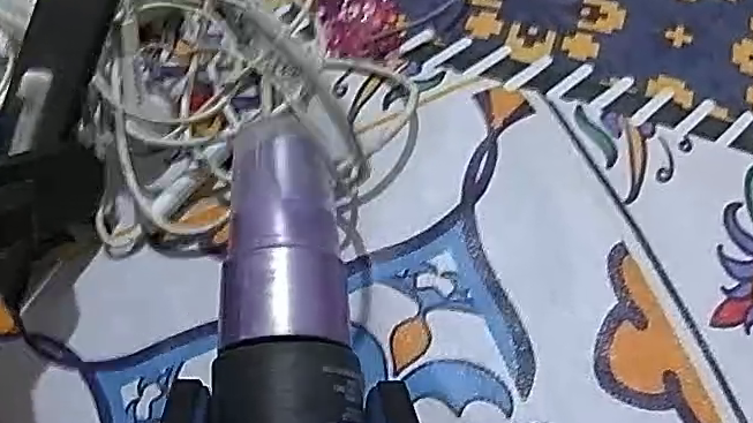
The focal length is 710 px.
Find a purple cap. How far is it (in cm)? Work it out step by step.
Location: (284, 276)
Edge pixels: (230, 230), (337, 230)
Size in pixels = 337 - 230 = 107 px
Real size: about 1.9 cm
Distance = focal length * real size / size in pixels = 710 * 1.9 / 107 = 12.6 cm
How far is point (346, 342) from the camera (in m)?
0.116
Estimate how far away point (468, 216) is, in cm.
14.2
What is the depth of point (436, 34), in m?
0.168
